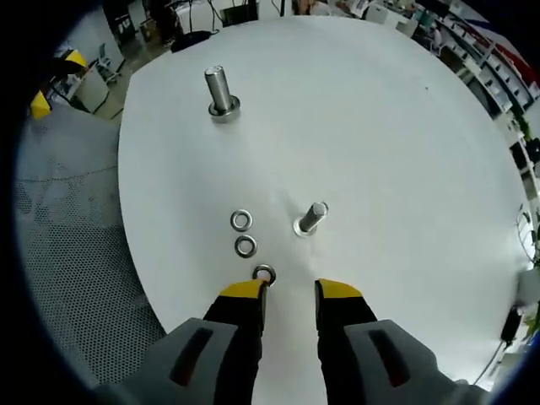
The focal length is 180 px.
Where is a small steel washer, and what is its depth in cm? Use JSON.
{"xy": [240, 213], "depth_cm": 15.7}
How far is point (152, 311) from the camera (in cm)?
12.6
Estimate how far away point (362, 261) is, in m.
0.15
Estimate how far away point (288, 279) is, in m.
0.14
